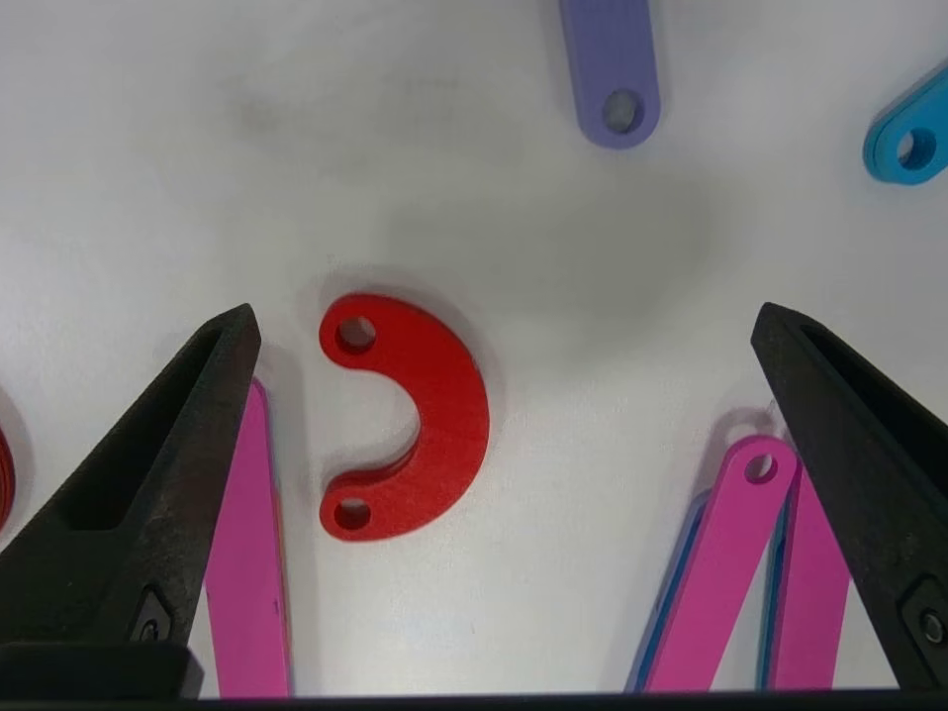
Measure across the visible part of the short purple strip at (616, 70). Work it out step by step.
Actual span ≈ 1.9 cm
Opposite edges: (571, 77), (657, 65)
Span in pixels = √((657 − 571)² + (77 − 65)²) = 87 px
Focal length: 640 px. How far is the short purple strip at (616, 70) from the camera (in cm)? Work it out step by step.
Depth = focal length × actual span ÷ span in pixels = 640 × 1.9 ÷ 87 = 14.0 cm
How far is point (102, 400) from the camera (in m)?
0.164
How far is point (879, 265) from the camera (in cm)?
17.0
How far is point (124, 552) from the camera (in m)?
0.071
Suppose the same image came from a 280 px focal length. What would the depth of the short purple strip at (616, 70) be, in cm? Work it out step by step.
Depth = focal length × actual span ÷ span in pixels = 280 × 1.9 ÷ 87 = 6.1 cm
